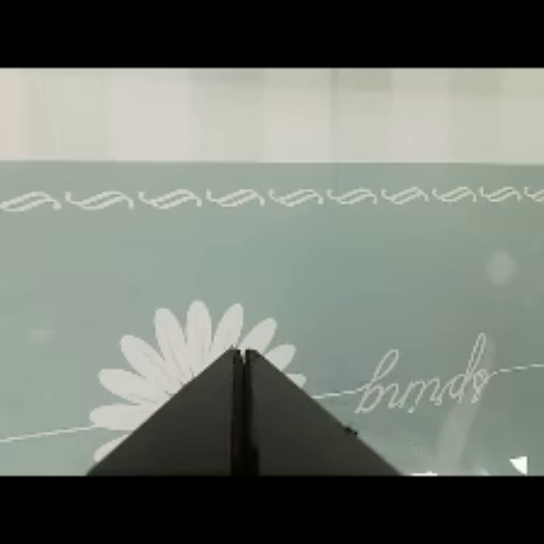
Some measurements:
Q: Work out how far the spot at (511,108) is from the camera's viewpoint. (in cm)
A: 36.2 centimeters
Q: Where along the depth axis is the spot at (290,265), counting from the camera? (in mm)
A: 322 millimeters
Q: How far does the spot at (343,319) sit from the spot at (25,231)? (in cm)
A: 17.7 centimeters
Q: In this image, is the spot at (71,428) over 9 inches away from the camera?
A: Yes
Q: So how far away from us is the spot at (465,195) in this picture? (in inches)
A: 14.1 inches
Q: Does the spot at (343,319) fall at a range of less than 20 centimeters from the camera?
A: No
